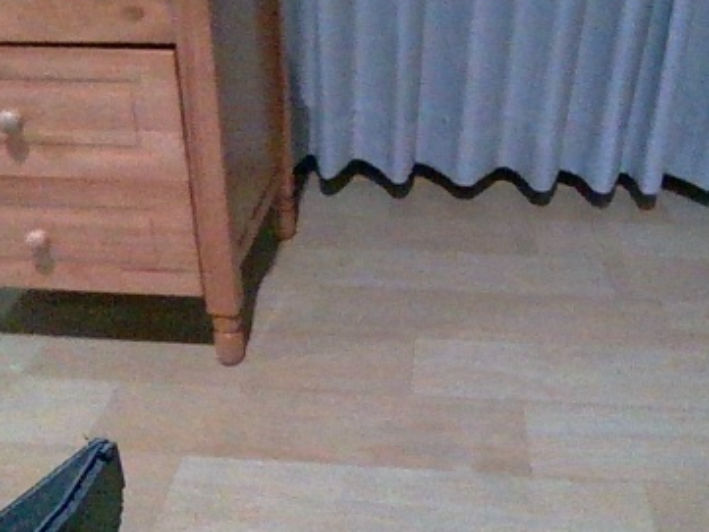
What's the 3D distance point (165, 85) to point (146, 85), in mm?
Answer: Roughly 20 millimetres
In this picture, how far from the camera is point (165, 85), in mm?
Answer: Roughly 799 millimetres
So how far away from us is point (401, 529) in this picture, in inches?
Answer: Roughly 30.4 inches
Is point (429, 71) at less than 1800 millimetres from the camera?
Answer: Yes
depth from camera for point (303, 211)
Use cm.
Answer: Roughly 137.9 centimetres
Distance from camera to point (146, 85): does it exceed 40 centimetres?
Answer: Yes
